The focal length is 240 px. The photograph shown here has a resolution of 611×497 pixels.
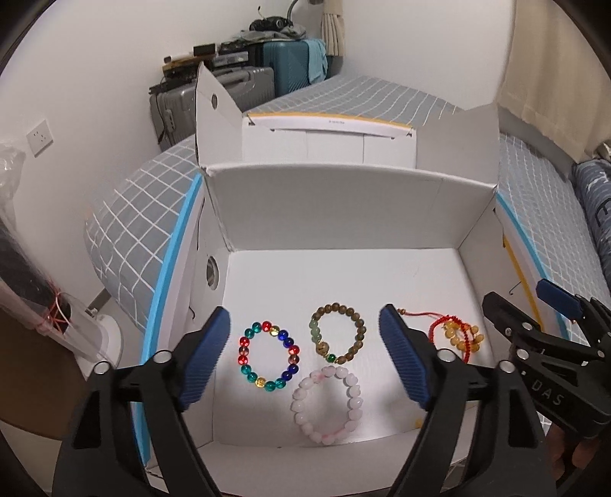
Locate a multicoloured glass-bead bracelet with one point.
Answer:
[267,356]

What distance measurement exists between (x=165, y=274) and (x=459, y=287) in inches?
12.79

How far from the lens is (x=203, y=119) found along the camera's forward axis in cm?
19.0

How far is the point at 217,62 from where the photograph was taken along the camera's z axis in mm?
616

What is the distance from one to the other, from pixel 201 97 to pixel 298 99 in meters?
0.700

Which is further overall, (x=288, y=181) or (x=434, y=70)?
(x=434, y=70)

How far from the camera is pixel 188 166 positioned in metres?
0.400

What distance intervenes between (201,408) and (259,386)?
6.0 cm

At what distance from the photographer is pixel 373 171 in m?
0.203

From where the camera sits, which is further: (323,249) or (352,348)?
(323,249)

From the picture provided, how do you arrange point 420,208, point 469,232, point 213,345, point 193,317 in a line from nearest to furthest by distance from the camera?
point 213,345, point 193,317, point 420,208, point 469,232

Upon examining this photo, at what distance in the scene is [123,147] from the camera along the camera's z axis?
2.011 ft

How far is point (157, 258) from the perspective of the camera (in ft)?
0.891

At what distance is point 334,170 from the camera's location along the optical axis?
0.661 feet

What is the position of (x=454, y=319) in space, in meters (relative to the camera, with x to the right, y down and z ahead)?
(0.179, 0.081, 0.228)

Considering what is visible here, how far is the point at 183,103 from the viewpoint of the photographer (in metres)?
0.524

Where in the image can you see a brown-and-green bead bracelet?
(338, 332)

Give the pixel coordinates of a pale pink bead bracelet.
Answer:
(327, 405)

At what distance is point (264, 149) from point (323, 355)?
0.351m

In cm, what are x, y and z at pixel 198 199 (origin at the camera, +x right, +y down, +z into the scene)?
(-8.8, -4.3, 17.8)
